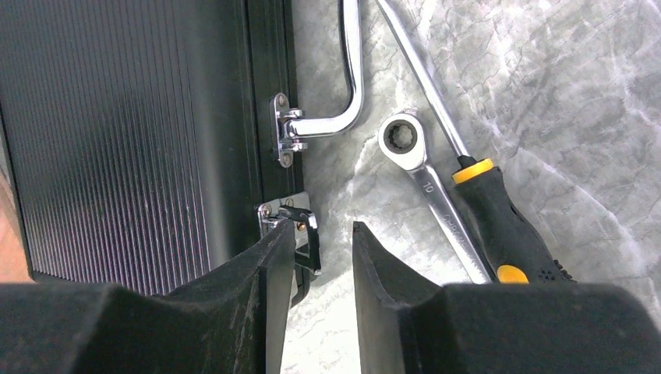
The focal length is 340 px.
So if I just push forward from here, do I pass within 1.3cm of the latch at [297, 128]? No.
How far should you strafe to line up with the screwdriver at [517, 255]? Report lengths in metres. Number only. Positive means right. +0.075
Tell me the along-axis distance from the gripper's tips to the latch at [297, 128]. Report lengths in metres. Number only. 0.039
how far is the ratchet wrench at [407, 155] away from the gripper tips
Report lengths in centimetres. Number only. 5.1
